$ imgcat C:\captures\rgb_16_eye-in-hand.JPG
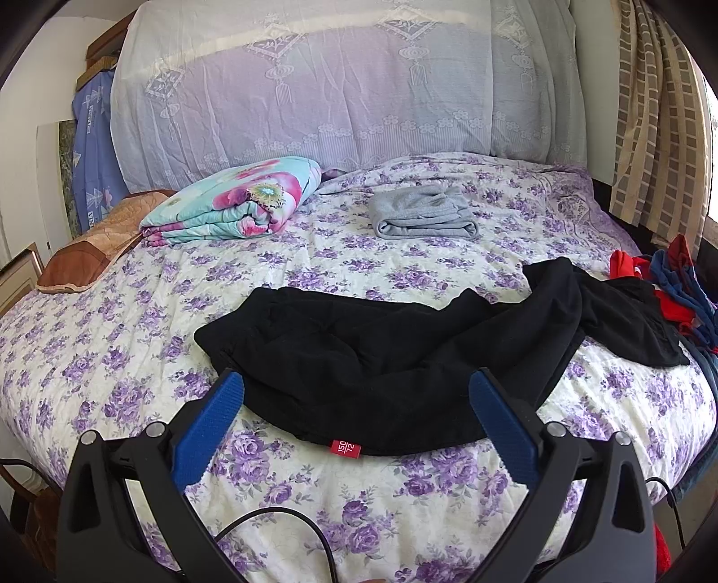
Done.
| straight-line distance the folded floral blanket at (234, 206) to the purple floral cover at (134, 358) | 41 cm |
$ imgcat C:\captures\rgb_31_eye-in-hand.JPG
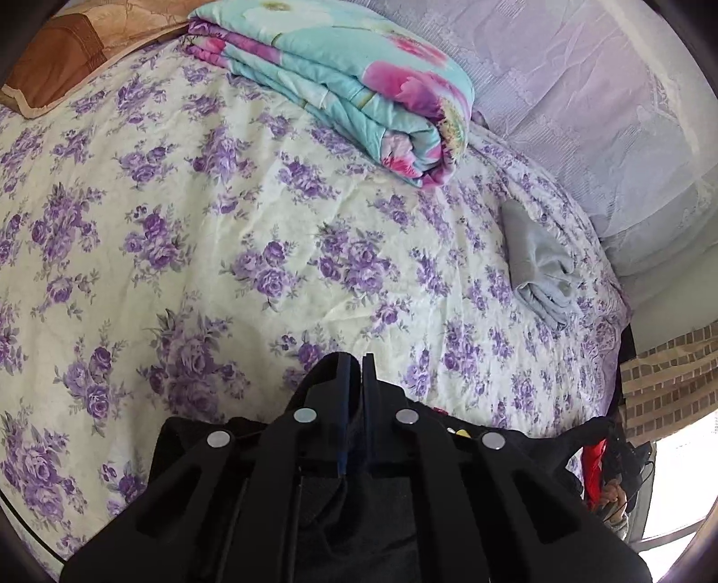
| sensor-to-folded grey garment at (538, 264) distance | 41 cm |
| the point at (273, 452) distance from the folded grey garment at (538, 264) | 50 cm |
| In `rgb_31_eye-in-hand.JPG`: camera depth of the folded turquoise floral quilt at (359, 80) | 25 cm |
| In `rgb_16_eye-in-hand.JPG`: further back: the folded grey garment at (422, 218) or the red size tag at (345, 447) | the folded grey garment |
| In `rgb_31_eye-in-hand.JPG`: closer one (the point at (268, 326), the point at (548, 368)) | the point at (268, 326) |
